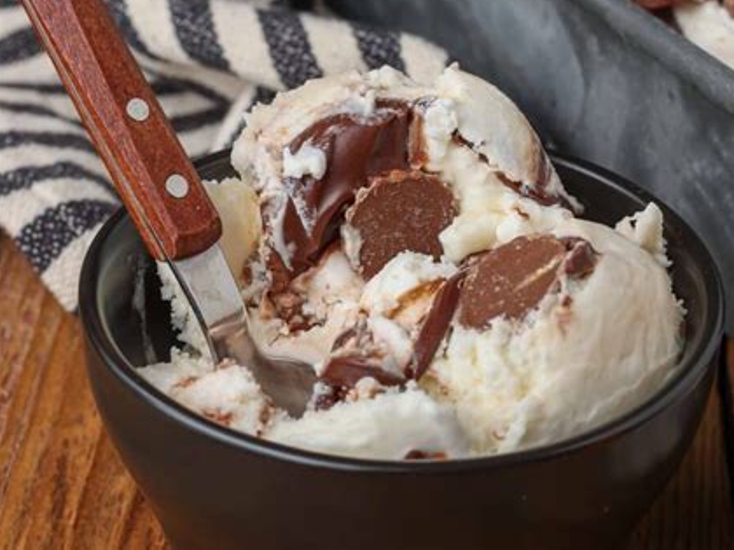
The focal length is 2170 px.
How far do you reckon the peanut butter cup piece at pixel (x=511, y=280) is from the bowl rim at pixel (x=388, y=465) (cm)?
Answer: 5 cm
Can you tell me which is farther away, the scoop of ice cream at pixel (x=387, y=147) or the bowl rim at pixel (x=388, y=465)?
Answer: The scoop of ice cream
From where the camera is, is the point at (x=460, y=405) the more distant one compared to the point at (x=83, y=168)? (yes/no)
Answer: No
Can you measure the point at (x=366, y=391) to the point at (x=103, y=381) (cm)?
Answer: 5 cm
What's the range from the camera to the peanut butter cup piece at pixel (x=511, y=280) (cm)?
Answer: 39 cm
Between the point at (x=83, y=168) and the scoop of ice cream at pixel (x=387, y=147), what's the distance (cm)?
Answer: 15 cm
